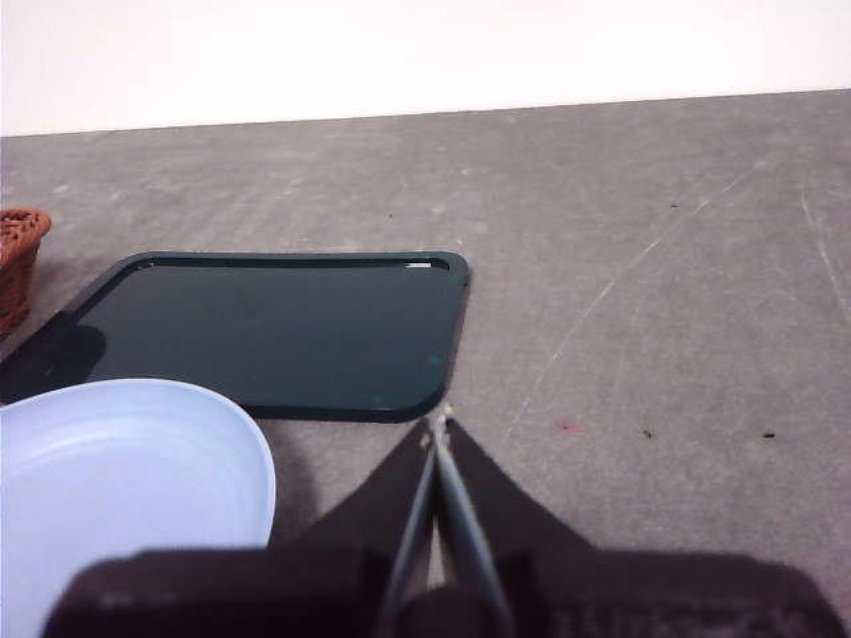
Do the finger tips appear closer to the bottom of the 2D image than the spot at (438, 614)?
No.
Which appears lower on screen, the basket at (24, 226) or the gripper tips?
The gripper tips.
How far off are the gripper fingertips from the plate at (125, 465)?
23.6 centimetres.
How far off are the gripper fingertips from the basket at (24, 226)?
38.5 centimetres.
